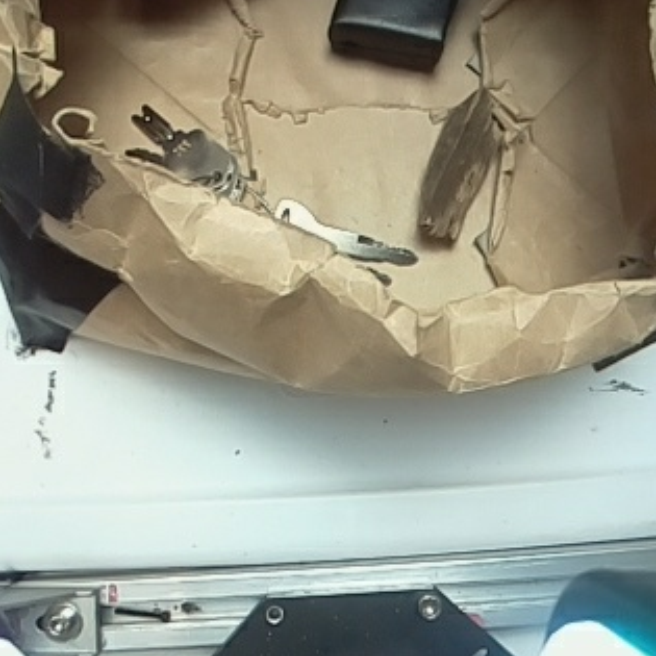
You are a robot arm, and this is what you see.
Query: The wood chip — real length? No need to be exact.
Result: Estimated 7cm.
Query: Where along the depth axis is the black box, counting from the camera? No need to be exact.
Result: Around 27cm.
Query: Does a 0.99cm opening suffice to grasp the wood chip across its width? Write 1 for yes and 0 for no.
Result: 0
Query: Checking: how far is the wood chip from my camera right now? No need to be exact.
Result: Looks like 28cm.
